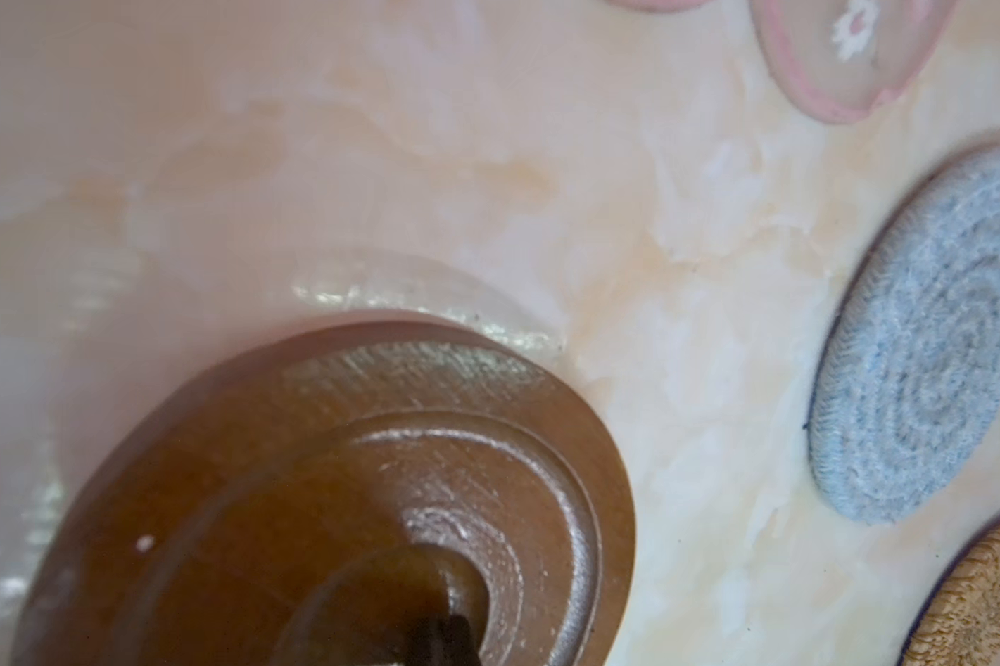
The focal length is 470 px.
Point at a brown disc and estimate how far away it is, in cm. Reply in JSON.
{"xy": [374, 477], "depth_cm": 7.5}
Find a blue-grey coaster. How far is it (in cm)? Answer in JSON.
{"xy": [937, 325], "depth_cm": 13.4}
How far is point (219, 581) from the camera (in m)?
0.07
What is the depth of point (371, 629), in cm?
8.4
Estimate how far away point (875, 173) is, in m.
0.12
